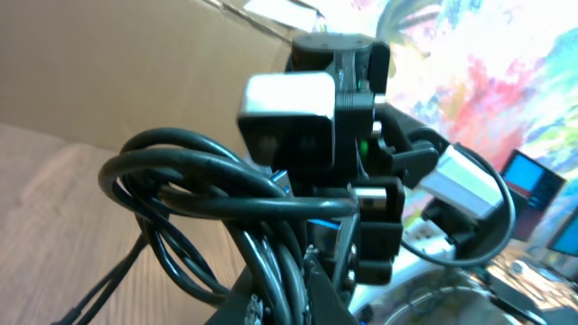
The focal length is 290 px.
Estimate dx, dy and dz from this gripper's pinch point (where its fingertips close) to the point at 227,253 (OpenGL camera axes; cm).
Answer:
(-13.2, -15.8, -52.6)

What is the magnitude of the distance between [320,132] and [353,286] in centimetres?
9.5

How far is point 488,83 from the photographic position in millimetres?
1107

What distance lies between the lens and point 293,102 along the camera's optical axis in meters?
0.121

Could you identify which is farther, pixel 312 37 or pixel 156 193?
pixel 312 37

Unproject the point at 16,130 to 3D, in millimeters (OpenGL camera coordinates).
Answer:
(-601, 71, -639)

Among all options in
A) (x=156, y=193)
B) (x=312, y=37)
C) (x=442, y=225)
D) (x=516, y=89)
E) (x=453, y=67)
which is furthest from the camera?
(x=516, y=89)

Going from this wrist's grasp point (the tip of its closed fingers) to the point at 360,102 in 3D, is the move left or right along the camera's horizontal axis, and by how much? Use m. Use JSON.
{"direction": "right", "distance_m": 0.031}

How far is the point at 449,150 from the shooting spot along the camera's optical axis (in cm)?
29.6

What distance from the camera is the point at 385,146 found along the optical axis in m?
0.243

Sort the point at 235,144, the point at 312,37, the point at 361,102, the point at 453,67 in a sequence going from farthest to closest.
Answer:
the point at 453,67 → the point at 235,144 → the point at 312,37 → the point at 361,102

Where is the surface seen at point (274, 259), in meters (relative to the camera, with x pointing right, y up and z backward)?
(-0.004, -0.024, -0.074)

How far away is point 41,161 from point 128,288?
1.167 ft

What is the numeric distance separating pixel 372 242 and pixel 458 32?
103.3 centimetres

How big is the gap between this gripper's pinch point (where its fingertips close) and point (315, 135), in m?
0.057

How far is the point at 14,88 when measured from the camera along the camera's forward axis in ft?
2.016

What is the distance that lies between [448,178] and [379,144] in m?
0.130

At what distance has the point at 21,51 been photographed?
1.935 feet

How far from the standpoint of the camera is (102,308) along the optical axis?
405 millimetres

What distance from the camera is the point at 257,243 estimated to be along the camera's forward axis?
0.240 feet

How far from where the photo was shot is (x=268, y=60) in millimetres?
772

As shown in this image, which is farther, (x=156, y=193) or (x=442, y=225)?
(x=442, y=225)

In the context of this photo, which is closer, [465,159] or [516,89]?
[465,159]

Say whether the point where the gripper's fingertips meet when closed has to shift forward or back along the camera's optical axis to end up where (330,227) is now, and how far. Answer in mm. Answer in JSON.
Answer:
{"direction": "forward", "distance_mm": 49}

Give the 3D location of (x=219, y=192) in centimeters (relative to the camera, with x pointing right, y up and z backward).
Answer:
(-1.8, -0.8, -7.5)

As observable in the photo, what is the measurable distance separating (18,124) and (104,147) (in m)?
0.169

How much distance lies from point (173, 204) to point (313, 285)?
42 mm
